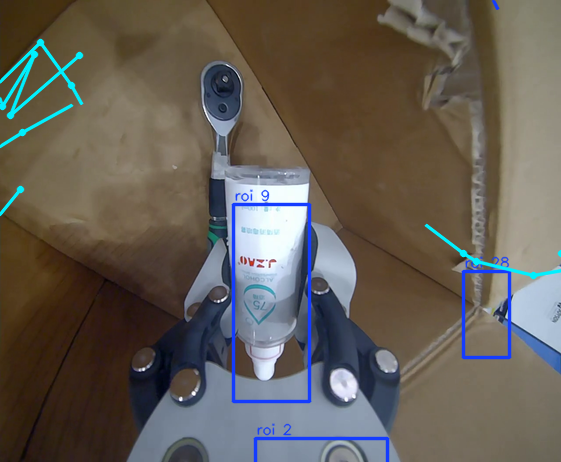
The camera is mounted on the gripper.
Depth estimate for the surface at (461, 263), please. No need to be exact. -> 5 in
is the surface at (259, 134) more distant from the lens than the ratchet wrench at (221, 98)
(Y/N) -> Y
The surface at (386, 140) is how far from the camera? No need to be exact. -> 4 in
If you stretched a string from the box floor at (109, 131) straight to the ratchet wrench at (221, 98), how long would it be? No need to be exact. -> 3 in
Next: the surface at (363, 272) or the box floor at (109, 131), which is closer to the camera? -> the box floor at (109, 131)
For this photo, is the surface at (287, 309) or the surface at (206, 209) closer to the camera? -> the surface at (287, 309)
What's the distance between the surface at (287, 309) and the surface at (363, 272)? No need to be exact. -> 6 in
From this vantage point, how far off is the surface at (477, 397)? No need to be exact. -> 5 in
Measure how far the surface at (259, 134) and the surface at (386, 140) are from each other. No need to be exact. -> 5 in
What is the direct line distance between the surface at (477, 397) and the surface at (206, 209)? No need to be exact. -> 10 in
